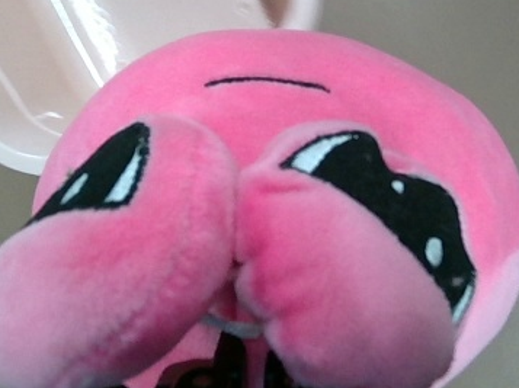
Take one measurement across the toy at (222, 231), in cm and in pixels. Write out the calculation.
Actual size: about 14.0 cm
Edge pixels: (47, 166), (494, 332)
Size in pixels = sqrt((494 - 47)^2 + (332 - 166)^2) = 477 px
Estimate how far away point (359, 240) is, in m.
0.101
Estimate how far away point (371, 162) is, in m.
0.115
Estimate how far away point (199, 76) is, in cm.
15.4
